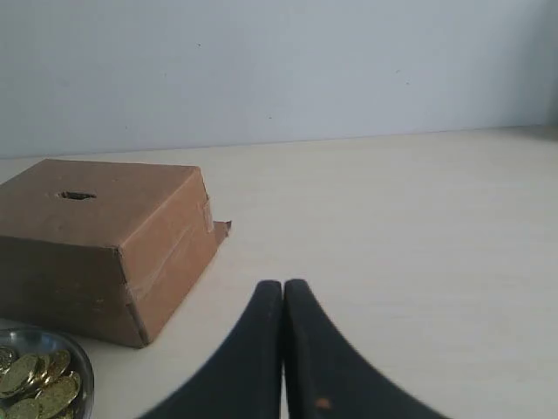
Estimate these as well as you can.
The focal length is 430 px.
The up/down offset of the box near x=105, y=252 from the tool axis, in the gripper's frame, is 7 cm down.
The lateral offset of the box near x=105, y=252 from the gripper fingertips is 12 cm left.
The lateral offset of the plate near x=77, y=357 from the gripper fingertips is 16 cm left.
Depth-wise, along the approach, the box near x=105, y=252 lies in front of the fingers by 18 cm.
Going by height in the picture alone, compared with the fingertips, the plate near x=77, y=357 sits lower.
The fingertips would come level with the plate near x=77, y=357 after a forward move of 17 cm.
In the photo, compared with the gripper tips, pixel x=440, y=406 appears lower.
